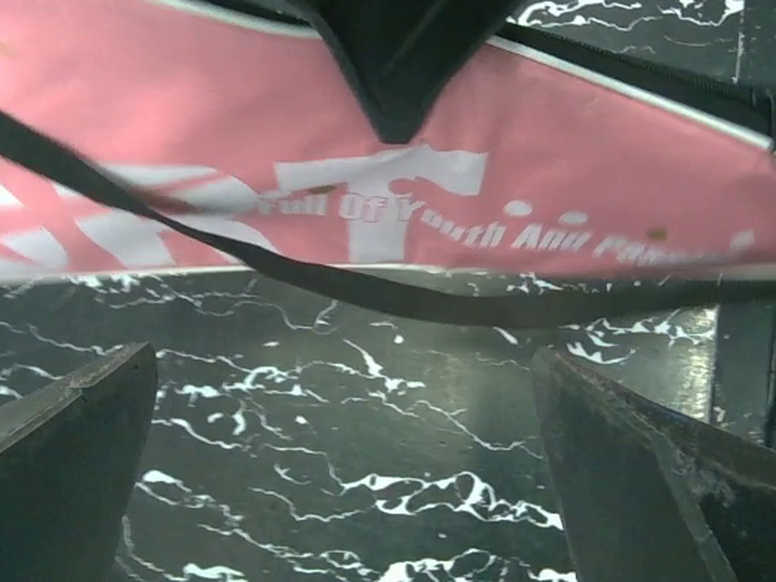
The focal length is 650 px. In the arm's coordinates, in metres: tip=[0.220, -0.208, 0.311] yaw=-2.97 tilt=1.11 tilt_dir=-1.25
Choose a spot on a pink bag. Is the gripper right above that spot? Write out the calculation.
Pink bag: at (573, 174)
Where the gripper would land: (477, 402)
Error right in the picture ≈ 0.060 m
Error up in the picture ≈ 0.080 m
Picture right, in the arm's axes = (cos(yaw), sin(yaw)) = (cos(-2.97), sin(-2.97)) = (-0.985, -0.171)
Picture up, in the arm's axes = (-sin(yaw), cos(yaw)) = (0.171, -0.985)
Move = error right × picture right + error up × picture up = 0.060 × (-0.985, -0.171) + 0.080 × (0.171, -0.985) = (-0.045, -0.089) m
New position = tip + move = (0.220, -0.208) + (-0.045, -0.089) = (0.175, -0.297) m
Distance to move = √((-0.045)² + (-0.089)²) = 0.100 m
Lined up (within 0.02 m)? 0.100 ≥ 0.02, so no
